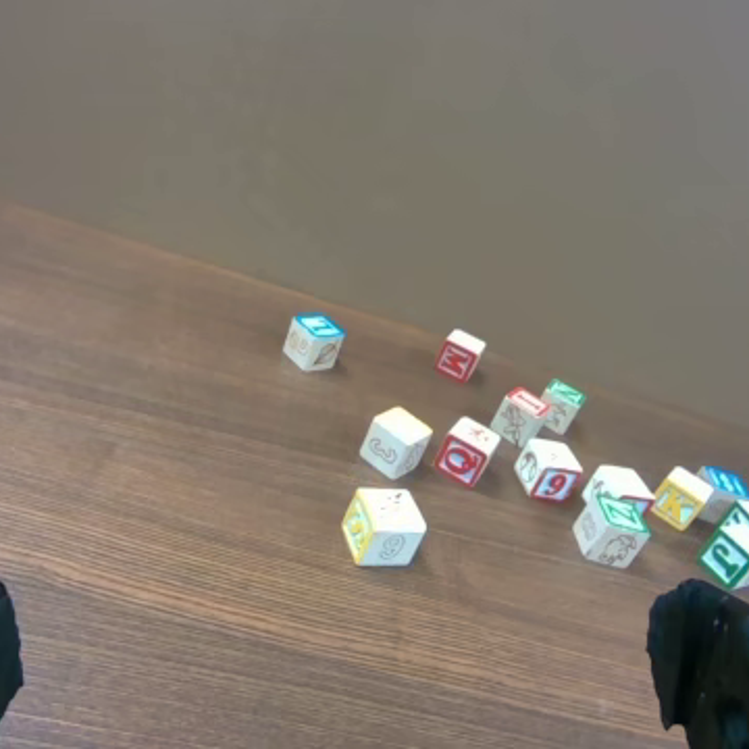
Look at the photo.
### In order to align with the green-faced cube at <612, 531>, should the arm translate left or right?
right

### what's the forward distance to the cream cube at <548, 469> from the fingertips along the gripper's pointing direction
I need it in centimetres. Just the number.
30.2

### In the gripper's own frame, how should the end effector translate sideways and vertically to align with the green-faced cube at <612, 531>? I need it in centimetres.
15.8 to the right and 19.1 down

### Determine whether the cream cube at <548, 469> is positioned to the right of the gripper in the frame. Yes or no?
yes

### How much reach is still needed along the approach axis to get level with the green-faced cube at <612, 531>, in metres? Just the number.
0.253

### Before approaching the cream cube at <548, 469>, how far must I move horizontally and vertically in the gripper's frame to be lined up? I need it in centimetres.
13.0 to the right and 17.8 down

